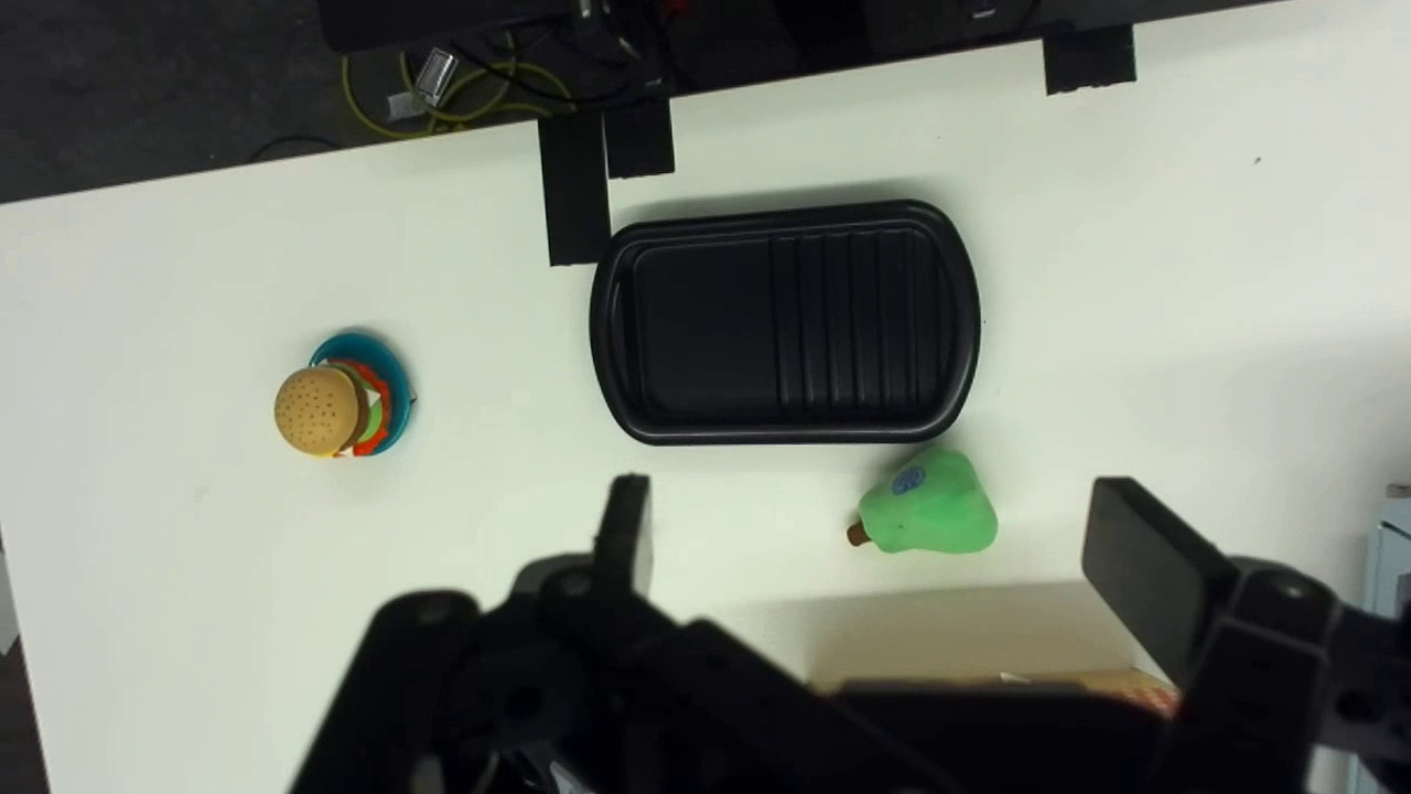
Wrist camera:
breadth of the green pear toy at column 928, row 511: 8 cm.
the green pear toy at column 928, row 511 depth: 50 cm.
